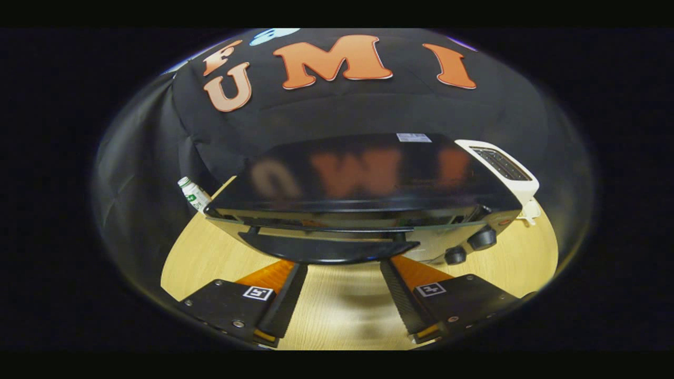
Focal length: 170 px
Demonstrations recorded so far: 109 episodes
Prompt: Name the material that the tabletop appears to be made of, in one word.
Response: Wood

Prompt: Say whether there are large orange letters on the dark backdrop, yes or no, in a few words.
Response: Yes, there are.

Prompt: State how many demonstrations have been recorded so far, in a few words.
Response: 109 episodes

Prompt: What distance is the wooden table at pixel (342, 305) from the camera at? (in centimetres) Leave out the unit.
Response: 22.4

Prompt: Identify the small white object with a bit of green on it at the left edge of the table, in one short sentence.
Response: It looks like a small white bottle.

